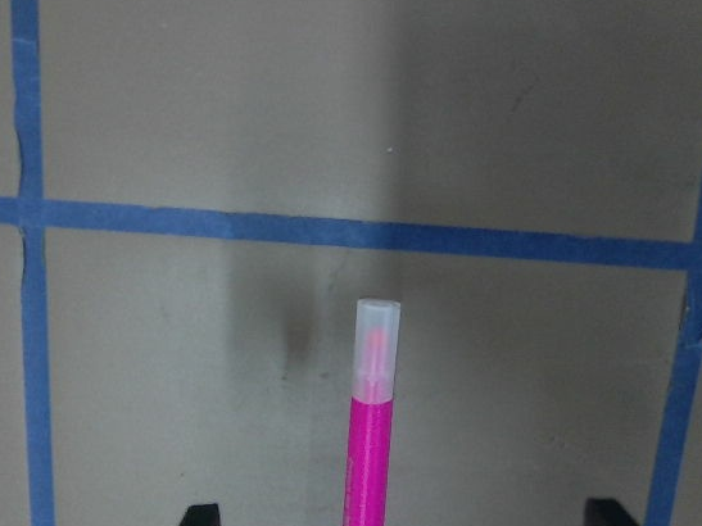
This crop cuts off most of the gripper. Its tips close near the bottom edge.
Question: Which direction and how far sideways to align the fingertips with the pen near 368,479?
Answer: The lateral shift required before the jaws line up with the pen near 368,479 is 0.7 cm left.

